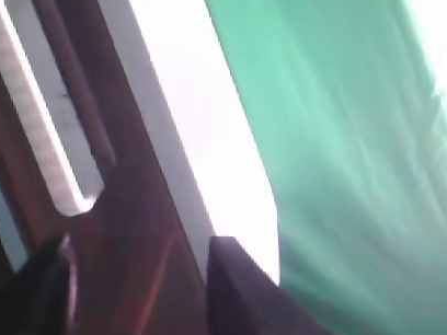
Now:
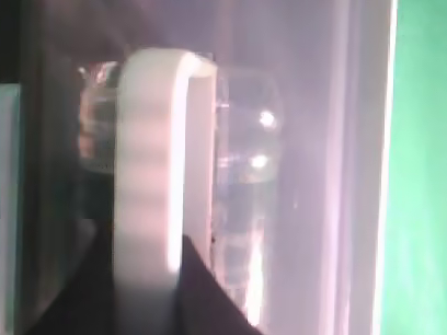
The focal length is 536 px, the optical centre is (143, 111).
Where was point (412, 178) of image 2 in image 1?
[277, 19]
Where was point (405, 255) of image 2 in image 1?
[296, 86]
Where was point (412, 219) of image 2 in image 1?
[289, 53]
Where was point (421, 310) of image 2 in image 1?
[325, 125]
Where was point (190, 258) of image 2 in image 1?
on the gripper
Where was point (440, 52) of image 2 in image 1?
out of view
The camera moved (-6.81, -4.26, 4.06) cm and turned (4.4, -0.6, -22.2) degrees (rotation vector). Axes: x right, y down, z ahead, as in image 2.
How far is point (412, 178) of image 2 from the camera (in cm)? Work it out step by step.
Same point in image 1: (277, 19)
Lens distortion: small
Without the rotation = (277, 19) rotated by (-4.4, 0.6, 22.2) degrees = (299, 118)
Shift in x = 299 - 412 = -113 px
Pixels from centre = 299 - 143 = 156 px
Depth = (focal length * move right - pixels from centre * move ahead) / shift = (536 * (-6.81) - 156 * 4.06) / (-113) = (-3650.16 - 633.36) / (-113) = -4283.52 / (-113) = 37.9 cm
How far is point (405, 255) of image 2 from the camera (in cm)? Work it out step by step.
Same point in image 1: (296, 86)
Lens distortion: small
Without the rotation = (296, 86) rotated by (-4.4, 0.6, 22.2) degrees = (293, 187)
Shift in x = 293 - 405 = -112 px
Pixels from centre = 293 - 143 = 150 px
Depth = (focal length * move right - pixels from centre * move ahead) / shift = (536 * (-6.81) - 150 * 4.06) / (-112) = (-3650.16 - 609) / (-112) = -4259.16 / (-112) = 38.0 cm
